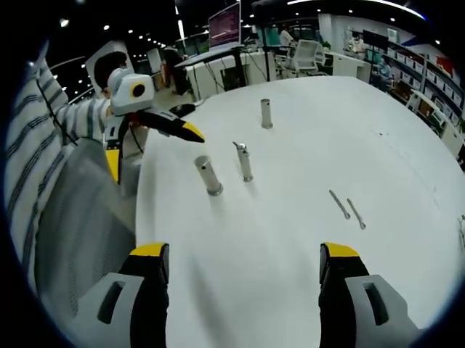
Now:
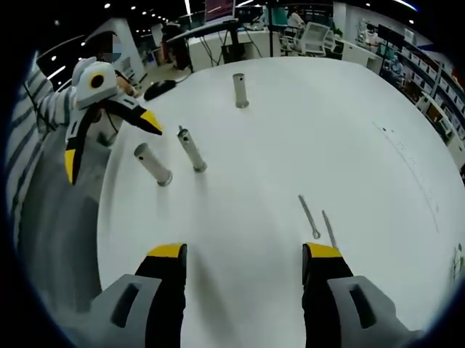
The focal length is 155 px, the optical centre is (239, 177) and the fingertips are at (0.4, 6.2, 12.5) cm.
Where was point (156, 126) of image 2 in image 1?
[199, 135]
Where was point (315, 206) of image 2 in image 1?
[342, 196]
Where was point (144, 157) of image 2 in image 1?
[206, 167]
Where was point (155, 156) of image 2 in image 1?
[212, 167]
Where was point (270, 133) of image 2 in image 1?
[296, 147]
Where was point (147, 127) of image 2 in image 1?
[188, 137]
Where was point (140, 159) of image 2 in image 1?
[202, 169]
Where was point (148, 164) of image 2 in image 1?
[207, 174]
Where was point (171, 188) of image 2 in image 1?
[225, 196]
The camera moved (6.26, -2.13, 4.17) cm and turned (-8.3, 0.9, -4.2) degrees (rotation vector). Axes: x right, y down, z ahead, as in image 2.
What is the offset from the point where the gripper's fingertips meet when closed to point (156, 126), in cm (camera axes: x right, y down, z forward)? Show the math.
Match in image 1: (199, 135)
Lens distortion: too large to triangulate
Estimated depth ≈ 20.0 cm
Right of the camera ≈ -12.5 cm
Down from the camera ≈ -7.7 cm
From the fingertips = (right, down, depth) − fingertips = (-12.5, -7.7, 20.0) − (0.4, 6.2, 12.5) = (-12.9, -13.9, 7.5) cm
Between the fingers? no
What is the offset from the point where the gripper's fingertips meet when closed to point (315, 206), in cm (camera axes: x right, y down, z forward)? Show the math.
Match in image 1: (342, 196)
Lens distortion: too large to triangulate
Estimated depth ≈ 15.5 cm
Right of the camera ≈ 8.5 cm
Down from the camera ≈ 3.2 cm
From the fingertips = (right, down, depth) − fingertips = (8.5, 3.2, 15.5) − (0.4, 6.2, 12.5) = (8.1, -3.0, 3.0) cm
Between the fingers? no
